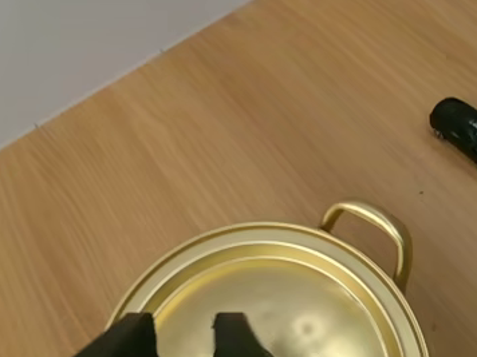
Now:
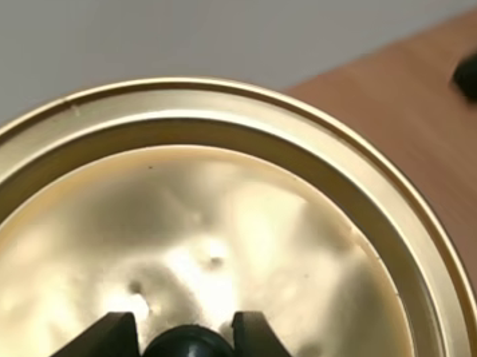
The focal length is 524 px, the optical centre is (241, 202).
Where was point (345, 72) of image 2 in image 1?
out of view
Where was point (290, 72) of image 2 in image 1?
out of view
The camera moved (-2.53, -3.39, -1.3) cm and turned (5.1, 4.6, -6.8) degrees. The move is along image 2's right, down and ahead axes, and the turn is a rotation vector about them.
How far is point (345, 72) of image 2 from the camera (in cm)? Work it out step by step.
In image 1: out of view, so can't triangulate
Depth by eye ≈ 53.9 cm
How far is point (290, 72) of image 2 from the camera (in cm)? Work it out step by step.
In image 1: out of view, so can't triangulate
Depth by eye ≈ 54.6 cm
